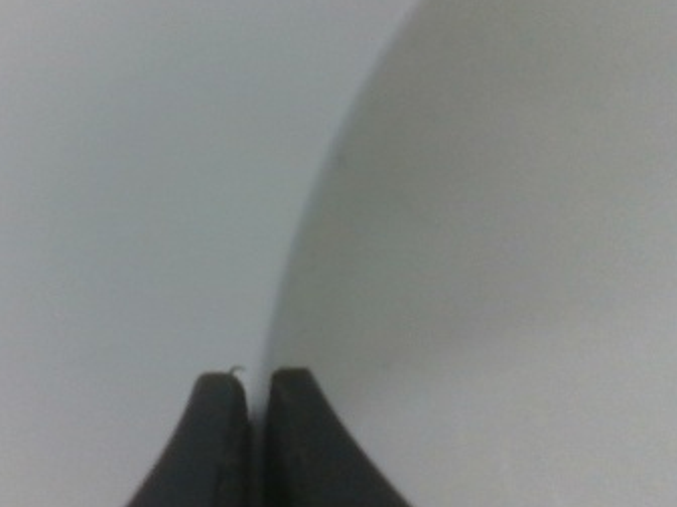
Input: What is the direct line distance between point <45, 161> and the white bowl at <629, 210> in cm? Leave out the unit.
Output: 17.5
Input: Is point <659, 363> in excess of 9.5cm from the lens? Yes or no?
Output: Yes.
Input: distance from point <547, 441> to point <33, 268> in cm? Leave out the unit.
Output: 16.5
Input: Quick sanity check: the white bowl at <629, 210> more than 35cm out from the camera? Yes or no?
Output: No.
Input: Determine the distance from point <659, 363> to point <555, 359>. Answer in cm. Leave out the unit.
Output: 2.0
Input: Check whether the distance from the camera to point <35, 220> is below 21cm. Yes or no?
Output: No.
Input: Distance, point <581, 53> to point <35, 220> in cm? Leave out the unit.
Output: 17.2
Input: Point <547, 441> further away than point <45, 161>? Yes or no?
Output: No.
